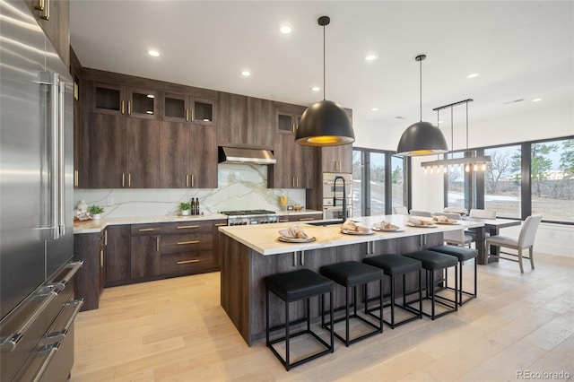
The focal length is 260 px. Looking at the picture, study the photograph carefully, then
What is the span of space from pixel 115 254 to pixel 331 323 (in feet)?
9.97

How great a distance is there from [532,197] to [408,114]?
3.20 metres

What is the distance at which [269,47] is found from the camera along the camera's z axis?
3127 mm

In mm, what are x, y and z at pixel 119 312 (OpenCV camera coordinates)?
(-1815, 1318, 2871)

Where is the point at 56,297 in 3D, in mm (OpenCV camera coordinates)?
(-1152, 530, 1320)

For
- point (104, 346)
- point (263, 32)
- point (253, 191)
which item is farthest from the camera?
point (253, 191)

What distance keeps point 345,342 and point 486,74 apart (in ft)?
13.4

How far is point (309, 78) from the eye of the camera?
13.1 ft

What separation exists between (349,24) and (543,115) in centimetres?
535

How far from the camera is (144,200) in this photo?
429cm

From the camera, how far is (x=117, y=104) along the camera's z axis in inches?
153

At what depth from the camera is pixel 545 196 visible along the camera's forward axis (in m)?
5.54

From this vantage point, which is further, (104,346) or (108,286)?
(108,286)

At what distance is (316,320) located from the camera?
2.62 meters

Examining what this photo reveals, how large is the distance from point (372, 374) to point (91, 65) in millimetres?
4714

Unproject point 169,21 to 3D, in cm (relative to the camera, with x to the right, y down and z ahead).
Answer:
(-118, -169, 264)

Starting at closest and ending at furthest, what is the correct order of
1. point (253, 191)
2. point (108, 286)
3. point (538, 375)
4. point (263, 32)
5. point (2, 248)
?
1. point (2, 248)
2. point (538, 375)
3. point (263, 32)
4. point (108, 286)
5. point (253, 191)

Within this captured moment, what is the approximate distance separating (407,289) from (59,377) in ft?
10.7

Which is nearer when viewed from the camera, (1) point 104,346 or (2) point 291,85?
(1) point 104,346

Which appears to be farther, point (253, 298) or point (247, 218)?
point (247, 218)

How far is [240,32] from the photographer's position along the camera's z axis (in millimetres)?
2830

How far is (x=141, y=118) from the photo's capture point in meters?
3.98

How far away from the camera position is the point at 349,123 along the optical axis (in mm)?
2363
